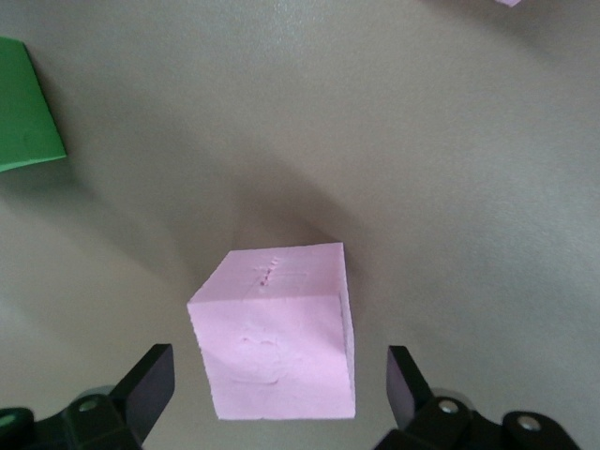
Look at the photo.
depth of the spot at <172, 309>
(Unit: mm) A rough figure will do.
223 mm

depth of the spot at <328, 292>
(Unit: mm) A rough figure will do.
144 mm

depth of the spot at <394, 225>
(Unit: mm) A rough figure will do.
188 mm

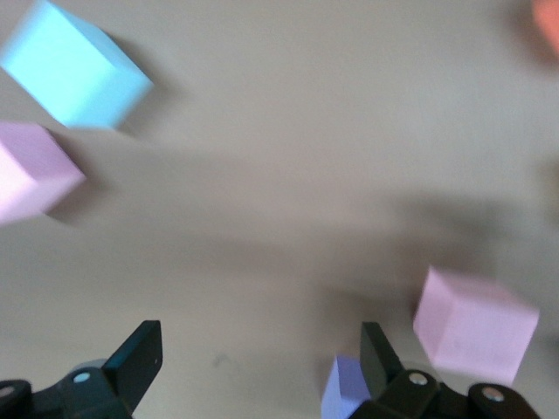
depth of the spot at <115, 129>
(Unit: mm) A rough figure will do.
310 mm

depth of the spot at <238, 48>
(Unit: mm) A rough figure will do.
285 mm

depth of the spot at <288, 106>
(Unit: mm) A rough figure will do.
291 mm

